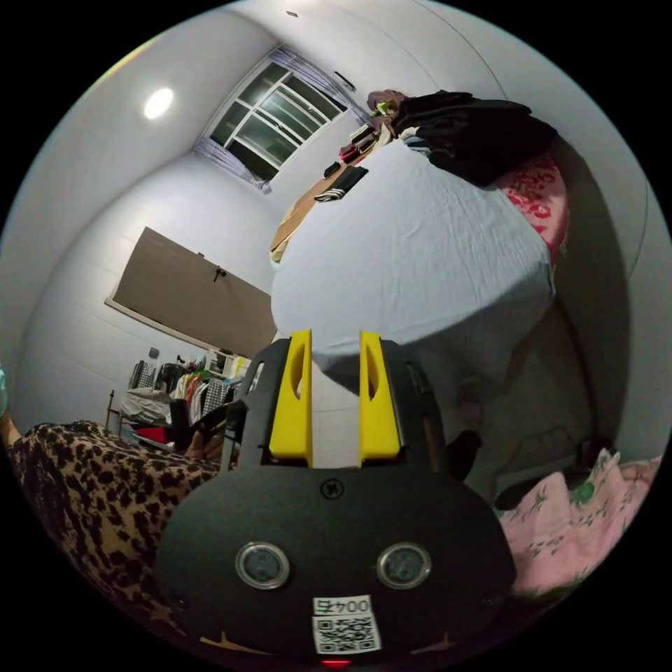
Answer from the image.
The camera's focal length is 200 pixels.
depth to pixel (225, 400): 1.5 m
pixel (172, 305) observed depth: 2.0 m
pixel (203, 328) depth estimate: 2.4 m
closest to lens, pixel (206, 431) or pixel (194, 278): pixel (206, 431)
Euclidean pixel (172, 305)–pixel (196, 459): 2.4 m
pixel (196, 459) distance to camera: 0.6 m
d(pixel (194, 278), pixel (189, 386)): 1.5 m
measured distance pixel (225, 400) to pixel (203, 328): 1.5 m
